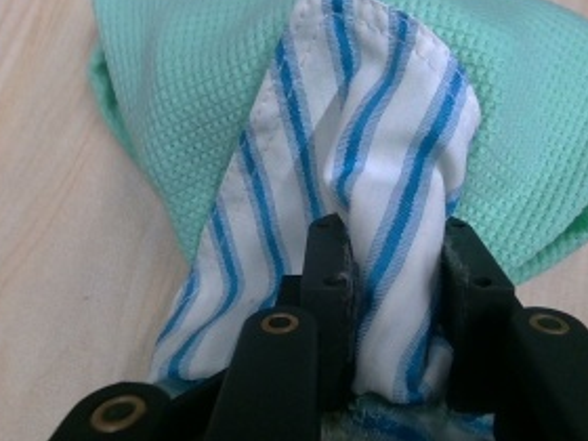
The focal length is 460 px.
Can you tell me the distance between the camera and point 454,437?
0.079 m

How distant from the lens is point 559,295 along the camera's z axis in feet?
0.491

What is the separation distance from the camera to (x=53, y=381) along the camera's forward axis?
0.147 m

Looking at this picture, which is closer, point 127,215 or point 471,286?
point 471,286

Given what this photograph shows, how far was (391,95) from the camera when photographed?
0.090 metres

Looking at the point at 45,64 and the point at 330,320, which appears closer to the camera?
the point at 330,320

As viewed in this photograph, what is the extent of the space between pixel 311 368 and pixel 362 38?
0.066m

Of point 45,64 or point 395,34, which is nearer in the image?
point 395,34

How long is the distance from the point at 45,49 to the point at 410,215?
14.1cm

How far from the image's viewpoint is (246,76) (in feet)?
0.363

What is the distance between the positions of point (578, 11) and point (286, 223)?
0.485ft

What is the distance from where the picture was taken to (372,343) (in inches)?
3.18

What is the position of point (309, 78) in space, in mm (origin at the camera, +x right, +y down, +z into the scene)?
(4, -30, 98)

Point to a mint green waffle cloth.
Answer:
(551, 97)

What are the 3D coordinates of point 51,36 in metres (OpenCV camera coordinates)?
(-0.081, -0.062, 0.162)

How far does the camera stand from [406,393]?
7.8 centimetres

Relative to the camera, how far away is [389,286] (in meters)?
0.083
